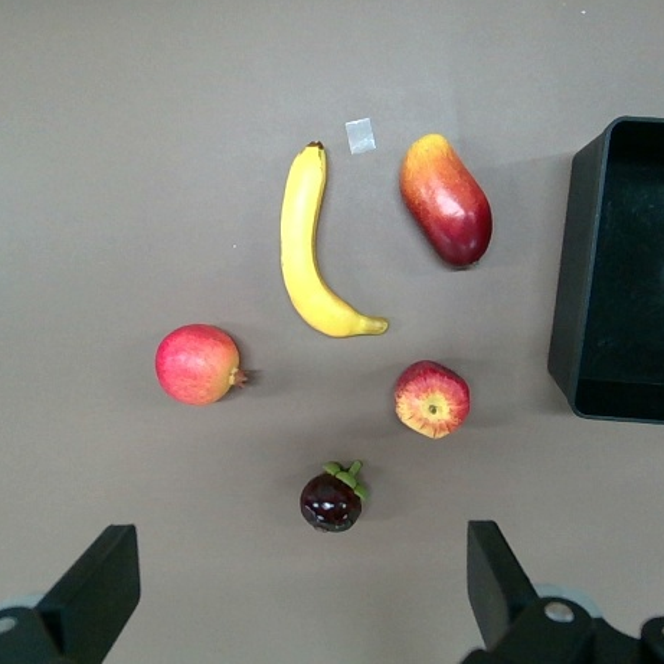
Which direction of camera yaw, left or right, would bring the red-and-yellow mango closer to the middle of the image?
right

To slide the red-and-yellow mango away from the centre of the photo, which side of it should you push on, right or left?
left

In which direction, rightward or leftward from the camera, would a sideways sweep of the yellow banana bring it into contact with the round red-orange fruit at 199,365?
leftward

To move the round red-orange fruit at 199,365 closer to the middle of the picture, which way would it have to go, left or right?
right

